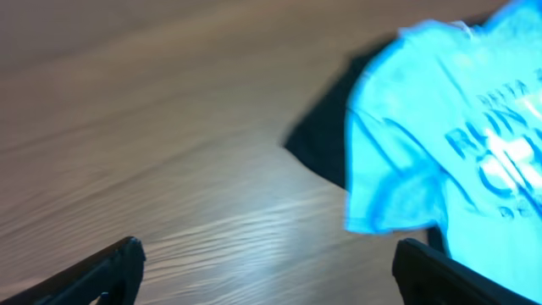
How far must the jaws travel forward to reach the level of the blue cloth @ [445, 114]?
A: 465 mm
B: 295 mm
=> B: 295 mm
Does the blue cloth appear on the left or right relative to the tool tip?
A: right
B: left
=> A: right
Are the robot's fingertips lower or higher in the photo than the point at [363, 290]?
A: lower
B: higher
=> B: higher
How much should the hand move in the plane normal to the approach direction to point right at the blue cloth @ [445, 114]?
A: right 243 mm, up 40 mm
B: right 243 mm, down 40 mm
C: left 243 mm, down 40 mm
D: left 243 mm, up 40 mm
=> B: right 243 mm, down 40 mm
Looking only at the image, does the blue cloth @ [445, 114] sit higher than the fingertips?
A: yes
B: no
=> A: yes
